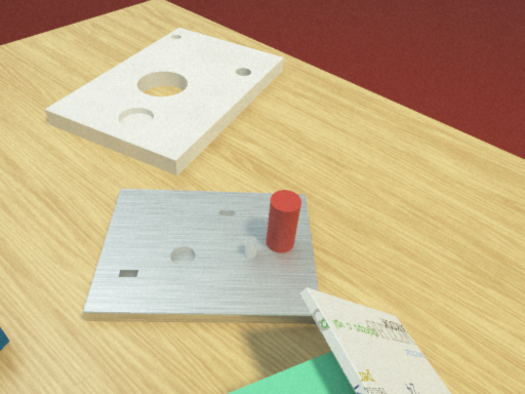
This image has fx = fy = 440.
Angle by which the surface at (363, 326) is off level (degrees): 44
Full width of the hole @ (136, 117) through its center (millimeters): 28
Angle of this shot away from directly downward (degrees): 46
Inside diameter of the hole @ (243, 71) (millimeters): 16
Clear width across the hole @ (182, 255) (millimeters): 15
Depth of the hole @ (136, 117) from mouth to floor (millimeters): 6
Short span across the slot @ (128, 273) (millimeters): 5
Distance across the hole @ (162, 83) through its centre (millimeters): 45
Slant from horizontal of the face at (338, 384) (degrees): 0
